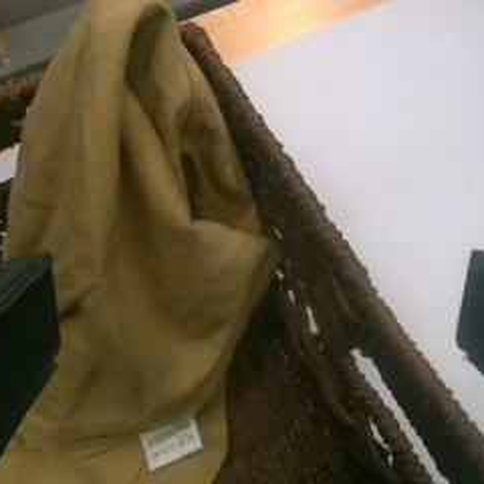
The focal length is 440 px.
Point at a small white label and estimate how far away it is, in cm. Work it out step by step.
Pixel: (170, 444)
Edges: (144, 454), (198, 431)
Size in pixels = sqrt((198 - 144)**2 + (454 - 431)**2) = 59 px
True size ~ 2.6 cm
Depth = focal length * true size / size in pixels = 440 * 2.6 / 59 = 19.4 cm
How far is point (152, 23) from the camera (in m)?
0.13
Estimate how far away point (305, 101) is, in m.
0.34
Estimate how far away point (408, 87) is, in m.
0.34
